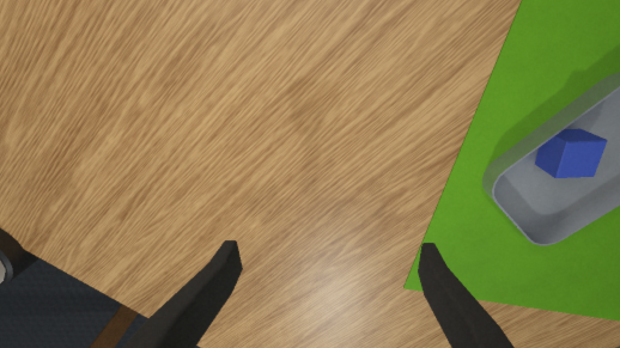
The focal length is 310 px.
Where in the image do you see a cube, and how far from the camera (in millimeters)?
[571, 154], 252 millimeters

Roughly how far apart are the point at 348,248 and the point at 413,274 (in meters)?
0.09

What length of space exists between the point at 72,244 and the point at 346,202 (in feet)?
1.09

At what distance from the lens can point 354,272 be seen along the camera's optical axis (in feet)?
1.25

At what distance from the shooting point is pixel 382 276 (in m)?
0.38

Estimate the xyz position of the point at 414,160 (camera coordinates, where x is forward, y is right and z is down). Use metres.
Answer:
(0.311, 0.111, -0.013)

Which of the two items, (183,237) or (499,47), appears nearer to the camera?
(499,47)

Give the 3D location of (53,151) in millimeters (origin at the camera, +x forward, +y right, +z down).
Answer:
(341, -259, -22)

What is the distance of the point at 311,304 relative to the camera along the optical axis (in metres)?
0.41

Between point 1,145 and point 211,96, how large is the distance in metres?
0.23

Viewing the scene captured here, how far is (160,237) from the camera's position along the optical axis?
1.245 ft

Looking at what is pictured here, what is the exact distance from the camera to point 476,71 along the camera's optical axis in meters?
0.27

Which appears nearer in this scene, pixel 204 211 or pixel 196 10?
pixel 196 10

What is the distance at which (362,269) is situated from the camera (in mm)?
378

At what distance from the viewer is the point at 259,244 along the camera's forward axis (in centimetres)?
37.3

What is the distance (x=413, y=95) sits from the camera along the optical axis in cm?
28.3

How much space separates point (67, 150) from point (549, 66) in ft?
1.55
